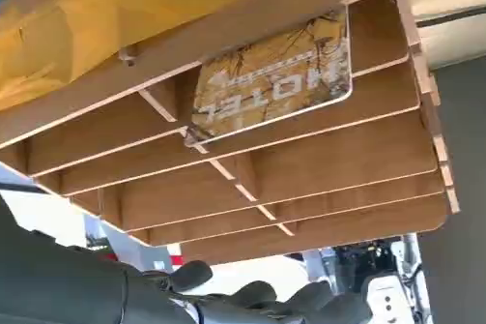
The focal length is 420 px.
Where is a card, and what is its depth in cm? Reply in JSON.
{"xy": [276, 76], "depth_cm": 12.6}
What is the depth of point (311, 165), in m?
0.234
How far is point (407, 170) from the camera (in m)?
0.210
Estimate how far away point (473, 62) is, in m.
0.337
